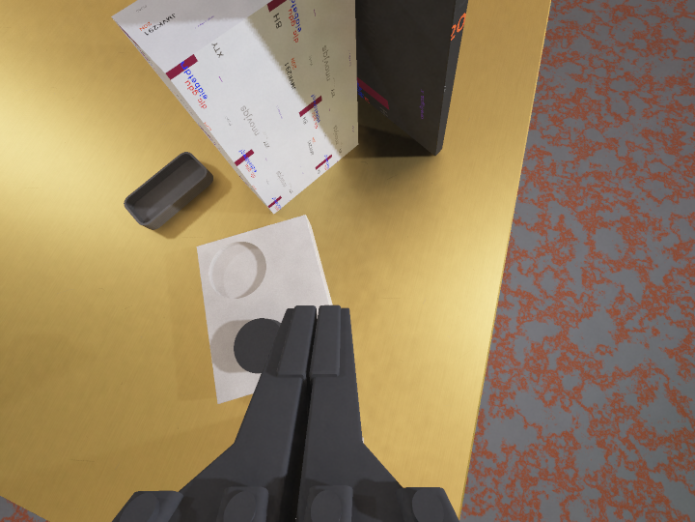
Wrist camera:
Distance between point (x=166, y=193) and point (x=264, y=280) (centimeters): 13.5
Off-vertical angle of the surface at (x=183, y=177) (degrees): 90
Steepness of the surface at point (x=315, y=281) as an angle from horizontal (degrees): 0
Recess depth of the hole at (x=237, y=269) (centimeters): 0.5
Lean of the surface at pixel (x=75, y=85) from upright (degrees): 90
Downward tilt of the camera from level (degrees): 75
